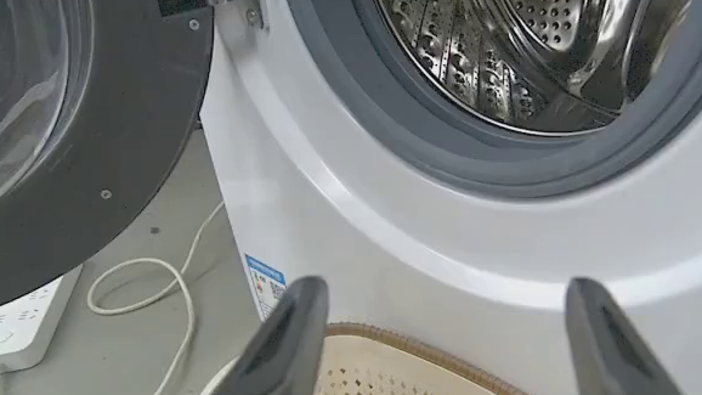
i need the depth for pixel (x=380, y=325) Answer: 56.6 cm
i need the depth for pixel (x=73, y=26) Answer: 44.0 cm
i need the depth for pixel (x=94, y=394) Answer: 73.8 cm
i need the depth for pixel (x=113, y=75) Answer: 46.9 cm
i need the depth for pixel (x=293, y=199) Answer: 57.3 cm
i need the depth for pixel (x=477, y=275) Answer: 45.7 cm
